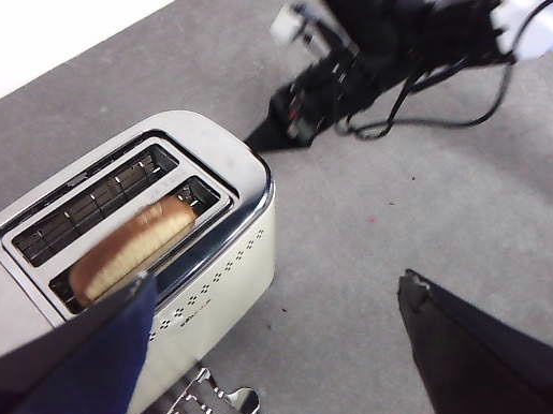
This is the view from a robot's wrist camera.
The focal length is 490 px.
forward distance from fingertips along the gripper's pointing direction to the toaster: 26 centimeters.
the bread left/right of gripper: Left.
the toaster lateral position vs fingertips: Left 4 centimeters.
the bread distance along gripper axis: 19 centimeters.
